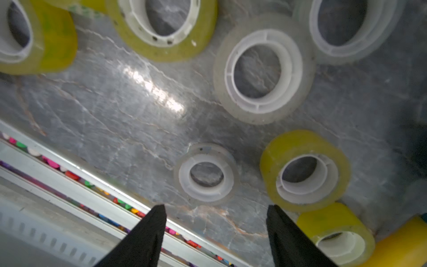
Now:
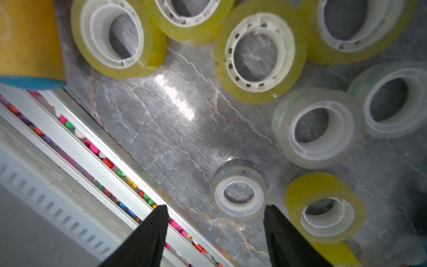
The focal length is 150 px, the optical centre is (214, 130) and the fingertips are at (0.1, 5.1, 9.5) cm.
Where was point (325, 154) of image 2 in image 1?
[280, 102]
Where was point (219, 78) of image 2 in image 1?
[128, 42]
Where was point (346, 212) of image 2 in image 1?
[329, 168]
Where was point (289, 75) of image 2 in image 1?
[202, 11]
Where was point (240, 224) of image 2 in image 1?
[222, 209]
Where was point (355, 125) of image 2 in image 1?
[302, 53]
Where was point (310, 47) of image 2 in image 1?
out of view
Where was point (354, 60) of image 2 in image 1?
out of view
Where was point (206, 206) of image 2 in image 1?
[180, 198]
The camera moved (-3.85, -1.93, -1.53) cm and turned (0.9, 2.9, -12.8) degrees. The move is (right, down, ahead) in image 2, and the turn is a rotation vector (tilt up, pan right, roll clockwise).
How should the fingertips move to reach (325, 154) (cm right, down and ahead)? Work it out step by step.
In image 1: (280, 102)
Lens distortion: small
With the camera's turn undone = (280, 102) rotated by (-0.9, -2.9, 12.8) degrees = (275, 119)
Shift in x = 275 − 325 = -50 px
Pixels from centre = 275 − 214 = 61 px
Depth = (focal length × move right − pixels from centre × move ahead) ÷ shift = (150 × (-3.85) − 61 × (-1.53)) ÷ (-50) = (-577.5 − (-93.33)) ÷ (-50) = -484.17 ÷ (-50) = 9.7 cm
Right of the camera = (x − centre x) × depth ÷ focal length = (325 − 214) × 9.7 ÷ 150 = 7.2 cm
Down from the camera = (y − centre y) × depth ÷ focal length = (154 − 130) × 9.7 ÷ 150 = 1.6 cm
Offset = (right, down, depth) − fingertips = (7.2, 1.6, 9.7) − (0.1, 5.1, 9.5) = (7.1, -3.5, 0.2) cm
Would closing now pinch that exact spot? no
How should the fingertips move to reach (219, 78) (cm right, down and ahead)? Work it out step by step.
In image 1: (128, 42)
Lens distortion: small
With the camera's turn undone = (128, 42) rotated by (-0.9, -2.9, 12.8) degrees = (141, 25)
Shift in x = 141 − 219 = -78 px
Pixels from centre = 141 − 214 = -73 px
Depth = (focal length × move right − pixels from centre × move ahead) ÷ shift = (150 × (-3.85) − (-73) × (-1.53)) ÷ (-78) = (-577.5 − 111.69) ÷ (-78) = -689.19 ÷ (-78) = 8.8 cm
Right of the camera ≈ 0.3 cm
Down from the camera ≈ -2.8 cm
Offset = (right, down, depth) − fingertips = (0.3, -2.8, 8.8) − (0.1, 5.1, 9.5) = (0.2, -7.9, -0.7) cm
Would closing now pinch that exact spot? no
